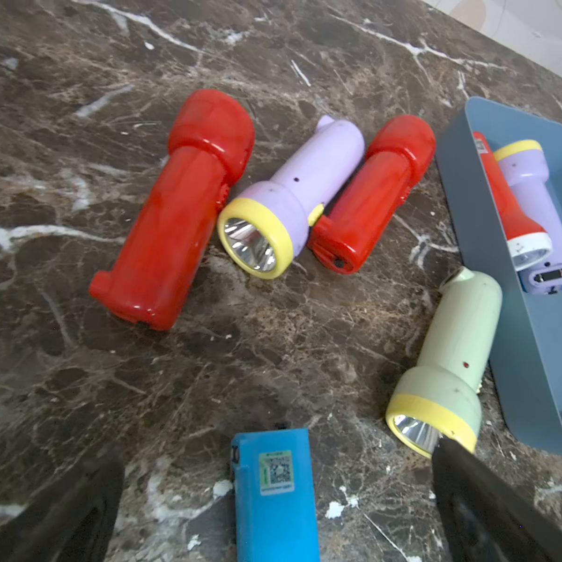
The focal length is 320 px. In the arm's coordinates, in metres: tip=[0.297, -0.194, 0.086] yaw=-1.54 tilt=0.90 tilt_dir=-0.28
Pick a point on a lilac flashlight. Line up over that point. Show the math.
Lilac flashlight: at (266, 219)
Going straight down, the gripper lands at: (232, 443)
Gap right in the picture ≈ 0.006 m
Gap up in the picture ≈ 0.096 m
Picture right, in the arm's axes = (cos(yaw), sin(yaw)) = (cos(-1.54), sin(-1.54)) = (0.031, -1.000)
Picture up, in the arm's axes = (-sin(yaw), cos(yaw)) = (1.000, 0.031)
Move = gap right × picture right + gap up × picture up = 0.006 × (0.031, -1.000) + 0.096 × (1.000, 0.031) = (0.096, -0.003) m
Goal = tip + move = (0.297, -0.194) + (0.096, -0.003) = (0.393, -0.197) m
Distance to move = √(0.096² + (-0.003)²) = 0.096 m
Lined up already (within 0.02 m)? 0.096 ≥ 0.02, so no
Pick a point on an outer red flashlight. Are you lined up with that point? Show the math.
Outer red flashlight: at (144, 287)
Going straight down, the gripper lands at: (232, 443)
Gap right in the picture ≈ -0.045 m
Gap up in the picture ≈ 0.060 m
Picture right, in the arm's axes = (cos(yaw), sin(yaw)) = (cos(-1.54), sin(-1.54)) = (0.031, -1.000)
Picture up, in the arm's axes = (-sin(yaw), cos(yaw)) = (1.000, 0.031)
Move = gap right × picture right + gap up × picture up = -0.045 × (0.031, -1.000) + 0.060 × (1.000, 0.031) = (0.059, 0.047) m
Goal = tip + move = (0.297, -0.194) + (0.059, 0.047) = (0.356, -0.147) m
Distance to move = √(0.059² + 0.047²) = 0.075 m
Lined up (within 0.02 m)? 0.075 ≥ 0.02, so no
